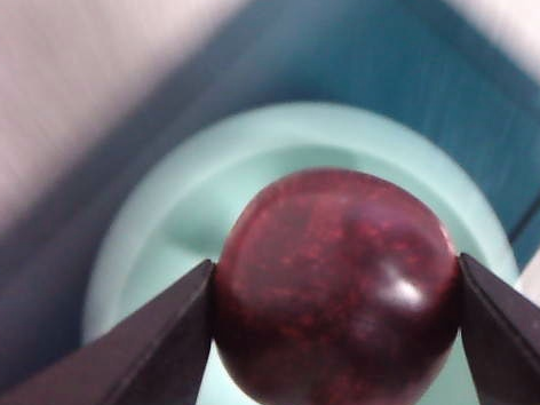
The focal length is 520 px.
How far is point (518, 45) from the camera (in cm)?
24.6
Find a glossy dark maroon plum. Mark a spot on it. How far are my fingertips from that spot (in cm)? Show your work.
Where the fingertips would meet: pixel (342, 271), depth ≈ 12.3 cm
Glossy dark maroon plum: pixel (338, 283), depth ≈ 9.9 cm
Ahead = object depth - fingertip depth = 9.9 - 12.3 = -2.4 cm
Right of the fingertips ≈ -0.1 cm
Down from the fingertips ≈ -0.4 cm
Straight-line distance = √(ahead² + right² + down²) = √((-2.4)² + (-0.1)² + (-0.4)²) = 2.4 cm
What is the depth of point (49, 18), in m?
0.22
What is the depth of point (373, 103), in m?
0.23
